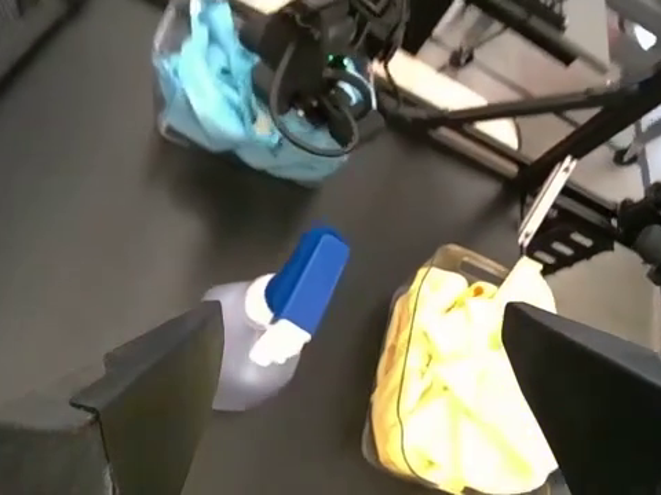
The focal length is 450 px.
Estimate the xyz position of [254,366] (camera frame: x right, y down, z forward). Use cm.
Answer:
(-5.9, 9.2, 34.4)

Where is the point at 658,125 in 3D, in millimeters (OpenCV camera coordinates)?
(1744, -648, 2368)

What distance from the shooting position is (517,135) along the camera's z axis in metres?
0.828

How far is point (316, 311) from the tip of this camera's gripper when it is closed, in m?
0.121

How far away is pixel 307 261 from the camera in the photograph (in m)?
0.243

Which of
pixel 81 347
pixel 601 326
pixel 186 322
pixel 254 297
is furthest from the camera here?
pixel 601 326

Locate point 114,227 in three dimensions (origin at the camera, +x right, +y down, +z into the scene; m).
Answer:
(-0.235, -0.022, 0.482)

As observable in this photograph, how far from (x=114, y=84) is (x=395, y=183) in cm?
40.2

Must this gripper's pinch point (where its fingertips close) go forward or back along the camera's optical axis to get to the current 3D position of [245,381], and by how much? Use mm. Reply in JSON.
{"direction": "forward", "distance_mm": 239}

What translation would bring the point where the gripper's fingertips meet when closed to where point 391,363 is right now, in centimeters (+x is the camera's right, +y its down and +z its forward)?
(6.0, 11.1, 39.4)

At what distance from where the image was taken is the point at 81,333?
1.400 feet

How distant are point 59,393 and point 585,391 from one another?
8.6 centimetres

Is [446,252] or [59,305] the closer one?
[59,305]

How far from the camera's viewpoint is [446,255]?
0.524m

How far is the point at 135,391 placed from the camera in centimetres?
6.6

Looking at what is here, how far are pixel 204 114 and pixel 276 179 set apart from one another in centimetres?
15.1

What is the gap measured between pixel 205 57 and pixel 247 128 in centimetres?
9.1

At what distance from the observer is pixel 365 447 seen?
489mm

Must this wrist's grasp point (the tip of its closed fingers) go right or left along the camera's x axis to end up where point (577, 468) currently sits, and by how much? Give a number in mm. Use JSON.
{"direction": "right", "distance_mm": 37}

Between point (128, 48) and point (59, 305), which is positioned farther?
point (128, 48)

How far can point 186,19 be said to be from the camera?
1.664 feet

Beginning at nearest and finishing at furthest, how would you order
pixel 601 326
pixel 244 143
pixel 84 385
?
1. pixel 84 385
2. pixel 244 143
3. pixel 601 326

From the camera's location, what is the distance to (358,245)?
599 millimetres

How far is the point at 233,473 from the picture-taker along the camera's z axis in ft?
1.405

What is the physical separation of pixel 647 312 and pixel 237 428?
2.280 m

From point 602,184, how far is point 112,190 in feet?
8.189

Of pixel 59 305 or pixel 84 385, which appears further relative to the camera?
pixel 59 305
